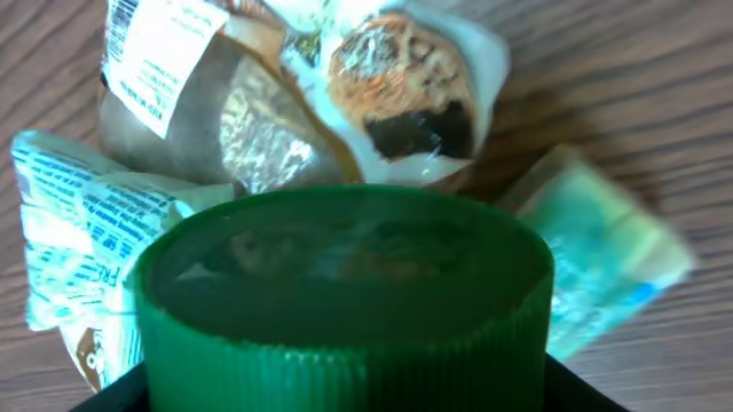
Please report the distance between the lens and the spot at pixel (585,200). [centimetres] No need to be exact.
11
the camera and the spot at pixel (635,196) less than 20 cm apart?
yes
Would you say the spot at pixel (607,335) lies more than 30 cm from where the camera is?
no
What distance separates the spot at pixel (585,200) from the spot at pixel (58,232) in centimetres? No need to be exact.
16
